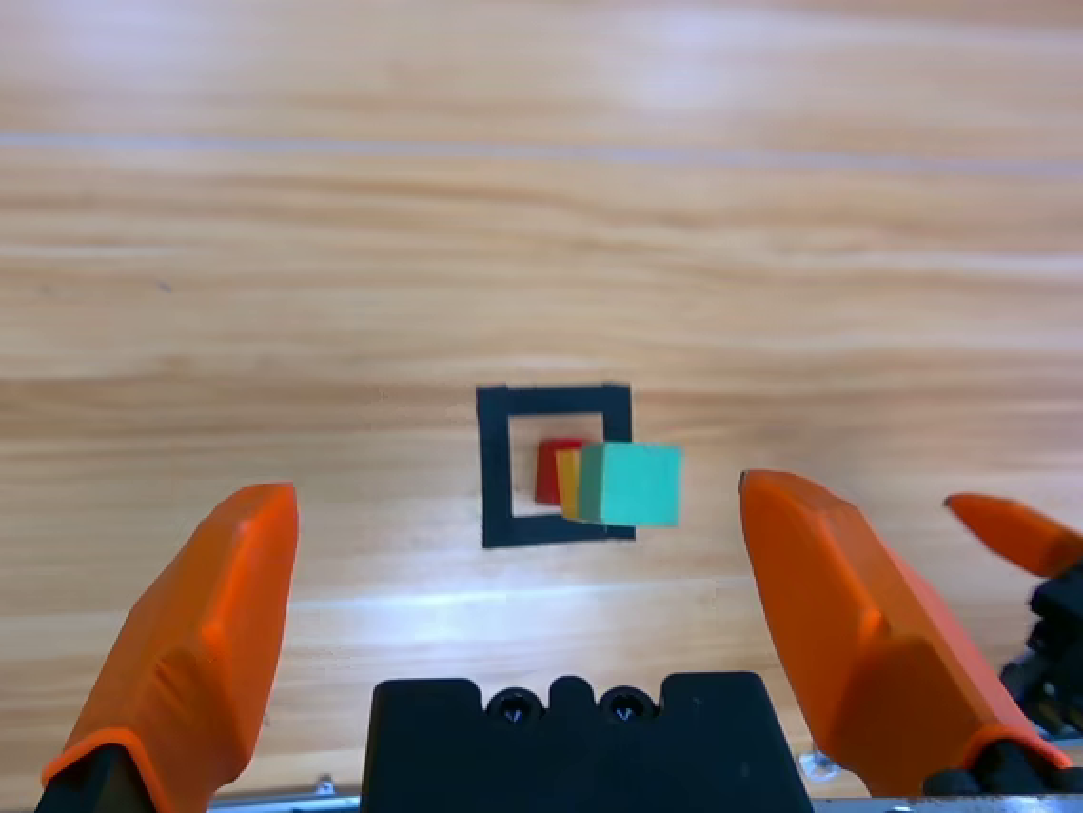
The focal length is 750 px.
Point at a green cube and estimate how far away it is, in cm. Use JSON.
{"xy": [630, 480], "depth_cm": 36.1}
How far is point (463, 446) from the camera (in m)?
0.47
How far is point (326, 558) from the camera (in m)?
0.46
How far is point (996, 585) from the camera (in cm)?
51.8
